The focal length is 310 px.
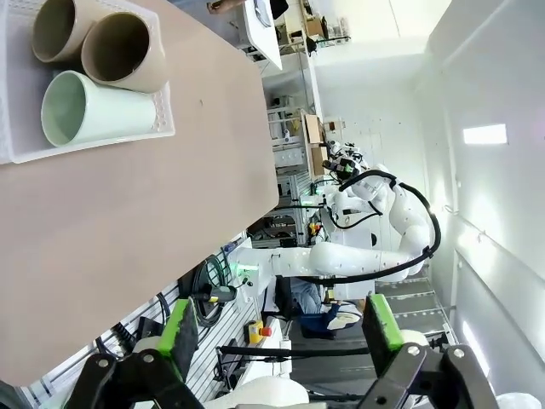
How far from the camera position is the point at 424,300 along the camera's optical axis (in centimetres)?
427.1

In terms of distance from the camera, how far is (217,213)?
28.19 inches

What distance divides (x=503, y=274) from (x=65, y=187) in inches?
130.24

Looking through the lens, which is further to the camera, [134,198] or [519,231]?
[519,231]

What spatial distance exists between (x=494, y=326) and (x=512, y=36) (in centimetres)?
280.0

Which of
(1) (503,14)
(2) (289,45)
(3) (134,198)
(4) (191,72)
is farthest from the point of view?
(2) (289,45)

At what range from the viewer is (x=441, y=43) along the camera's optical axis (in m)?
3.002

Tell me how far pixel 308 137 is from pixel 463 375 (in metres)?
2.389

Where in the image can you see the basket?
(86,147)

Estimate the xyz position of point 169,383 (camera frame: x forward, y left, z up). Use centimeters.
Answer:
(8.9, 3.5, -5.9)

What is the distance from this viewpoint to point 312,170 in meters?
2.451

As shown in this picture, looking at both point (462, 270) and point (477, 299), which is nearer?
point (477, 299)

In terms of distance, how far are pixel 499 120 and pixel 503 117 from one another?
85 millimetres

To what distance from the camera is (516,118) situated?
191.0 cm

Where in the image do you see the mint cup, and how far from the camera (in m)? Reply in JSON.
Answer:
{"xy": [94, 106], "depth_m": 0.281}

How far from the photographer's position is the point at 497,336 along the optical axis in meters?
2.403

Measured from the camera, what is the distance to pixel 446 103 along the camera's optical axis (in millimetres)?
3318

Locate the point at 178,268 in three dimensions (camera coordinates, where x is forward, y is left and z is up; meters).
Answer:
(0.546, 0.173, -0.111)

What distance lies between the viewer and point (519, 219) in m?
2.065
